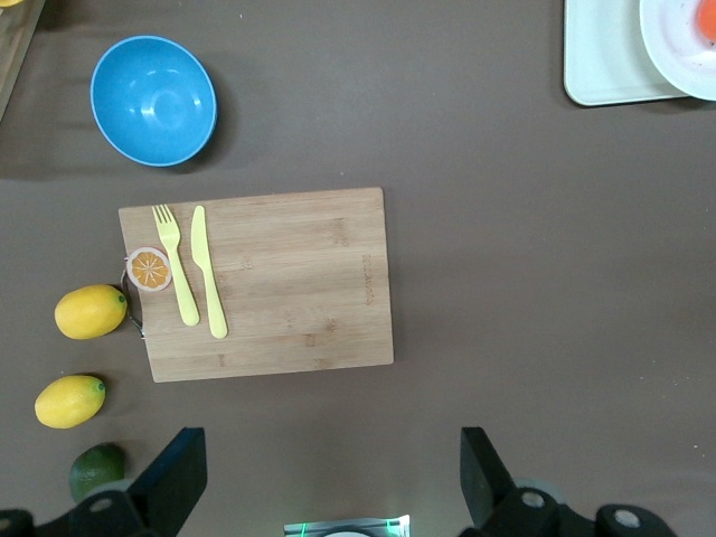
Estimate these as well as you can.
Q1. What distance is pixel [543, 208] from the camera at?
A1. 562 mm

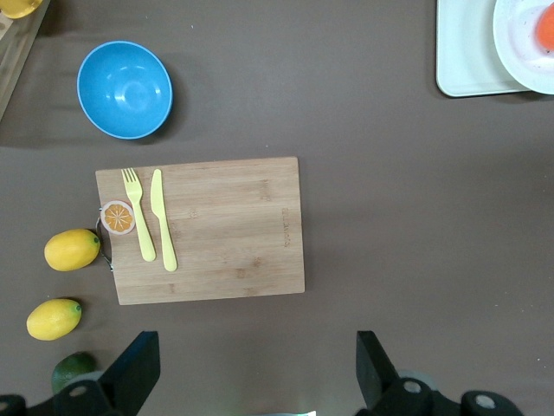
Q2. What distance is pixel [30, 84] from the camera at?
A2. 523 mm

